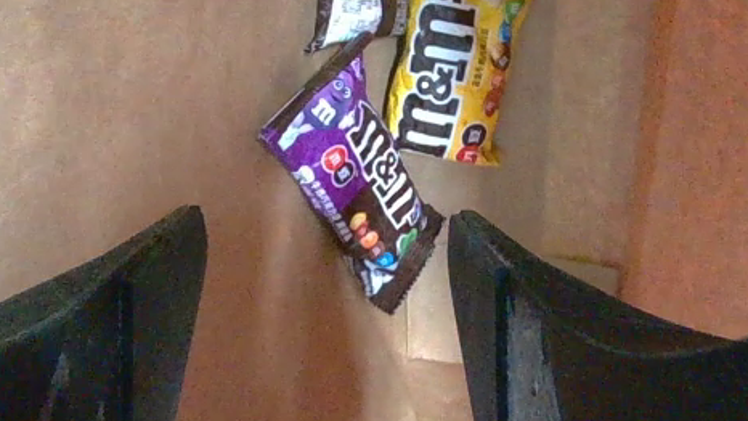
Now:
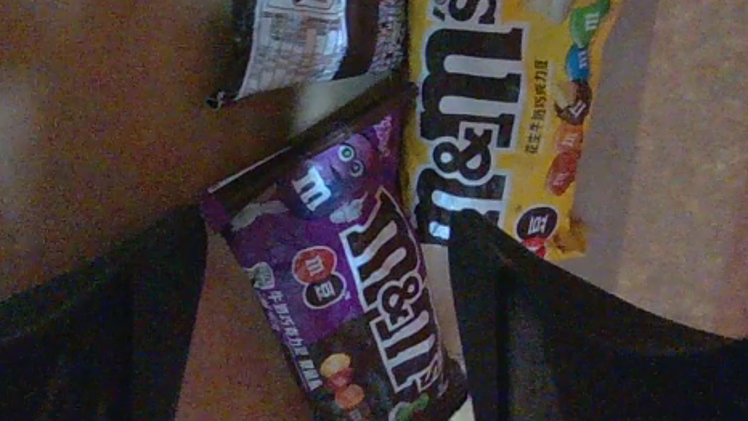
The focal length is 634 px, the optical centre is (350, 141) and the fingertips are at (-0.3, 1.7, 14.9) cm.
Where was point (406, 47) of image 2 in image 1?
[408, 16]
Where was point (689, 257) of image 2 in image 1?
[588, 162]
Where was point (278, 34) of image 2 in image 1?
[346, 9]
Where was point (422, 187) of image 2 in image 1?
[407, 105]
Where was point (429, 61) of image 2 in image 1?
[421, 23]
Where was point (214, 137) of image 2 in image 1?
[306, 70]
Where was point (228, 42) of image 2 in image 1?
[316, 14]
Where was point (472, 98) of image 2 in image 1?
[443, 48]
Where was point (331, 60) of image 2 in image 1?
[373, 24]
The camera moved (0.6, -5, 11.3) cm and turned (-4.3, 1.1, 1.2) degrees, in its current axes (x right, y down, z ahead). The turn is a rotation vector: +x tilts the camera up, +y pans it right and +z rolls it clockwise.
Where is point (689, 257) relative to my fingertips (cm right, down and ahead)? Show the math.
Same point in image 1: (588, 162)
Lens distortion: small
Corrected for the turn = (588, 162) rotated by (4.3, -1.1, -1.2) degrees = (574, 110)
Parallax in y = 110 - 257 = -147 px
Pixels from centre = 110 - 141 = -31 px
Depth = (focal length × move down - pixels from centre × move ahead) / parallax = (634 × (-5) - (-31) × 11.3) / (-147) = (-3170 - (-350.3)) / (-147) = -2819.7 / (-147) = 19.2 cm
Right of the camera ≈ 10.4 cm
Down from the camera ≈ 3.6 cm
From the fingertips = (right, down, depth) - fingertips = (10.4, 3.6, 19.2) - (-0.3, 1.7, 14.9) = (10.7, 1.9, 4.3) cm
If I closed now, would that point be between the fingertips? no
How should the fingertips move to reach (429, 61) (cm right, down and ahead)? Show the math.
Same point in image 1: (421, 23)
Lens distortion: small
Corrected for the turn = (421, 23) rotated by (4.3, -1.1, -1.2) degrees = (407, -28)
Parallax in y = -28 - 61 = -89 px
Pixels from centre = -28 - 141 = -169 px
Depth = (focal length × move down - pixels from centre × move ahead) / parallax = (634 × (-5) - (-169) × 11.3) / (-89) = (-3170 - (-1909.7)) / (-89) = -1260.3 / (-89) = 14.2 cm
Right of the camera = (x - centre x) × depth / focal length = (429 - 350) × 14.2 / 634 = 1.8 cm
Down from the camera = (y - centre y) × depth / focal length = (61 - 141) × 14.2 / 634 = -1.8 cm
From the fingertips = (right, down, depth) - fingertips = (1.8, -1.8, 14.2) - (-0.3, 1.7, 14.9) = (2.1, -3.5, -0.7) cm
If I closed now, would that point be between the fingertips? no
